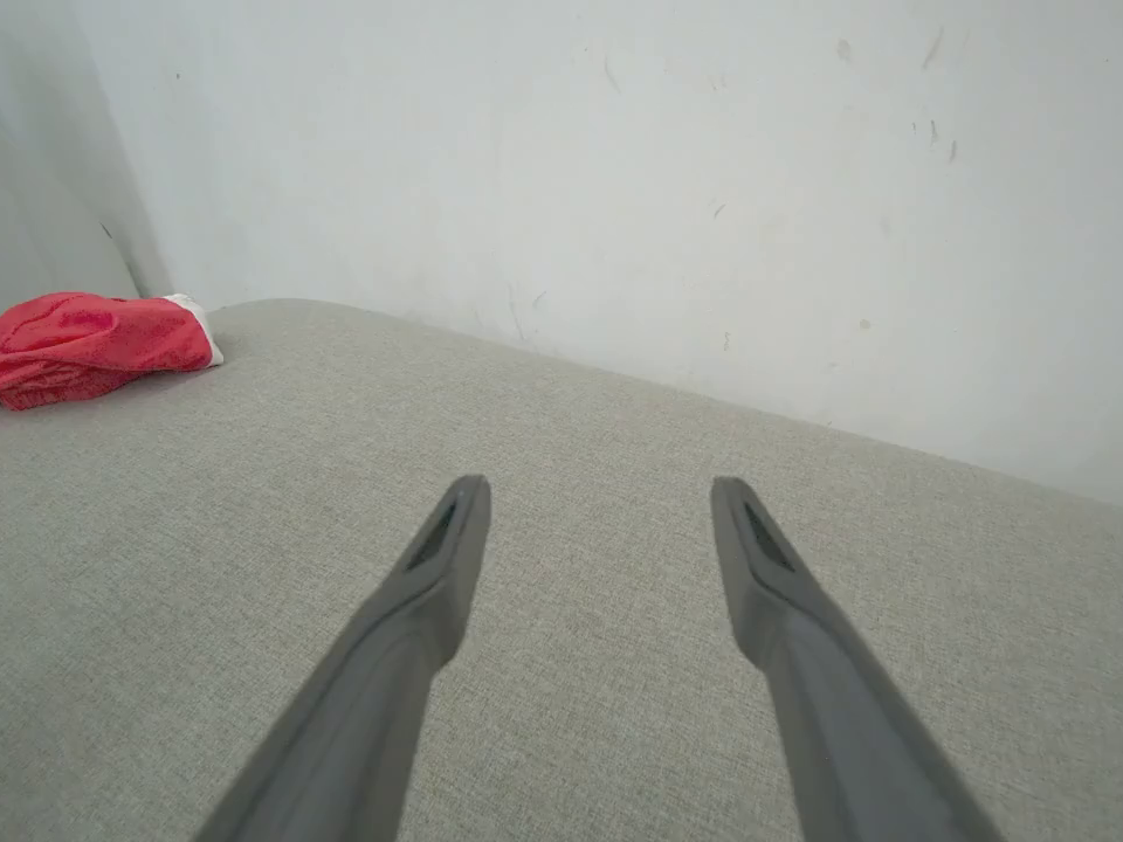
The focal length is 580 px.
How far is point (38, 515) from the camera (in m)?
0.317
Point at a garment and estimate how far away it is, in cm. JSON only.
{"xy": [35, 357], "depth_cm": 38.8}
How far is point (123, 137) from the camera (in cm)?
86.9
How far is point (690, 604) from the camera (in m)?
0.273
